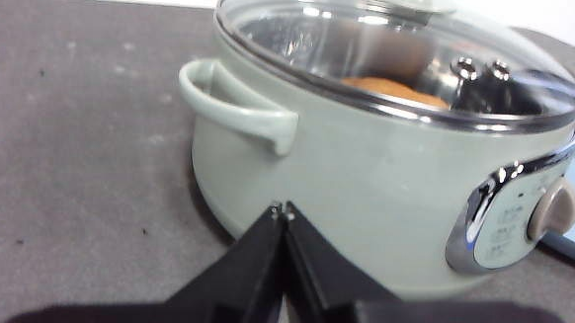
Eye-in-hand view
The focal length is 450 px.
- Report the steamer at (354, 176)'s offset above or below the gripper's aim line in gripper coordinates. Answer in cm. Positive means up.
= -2.9
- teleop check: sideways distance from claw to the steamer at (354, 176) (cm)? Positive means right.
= 3.6
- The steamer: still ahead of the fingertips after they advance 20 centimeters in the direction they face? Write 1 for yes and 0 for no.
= 0
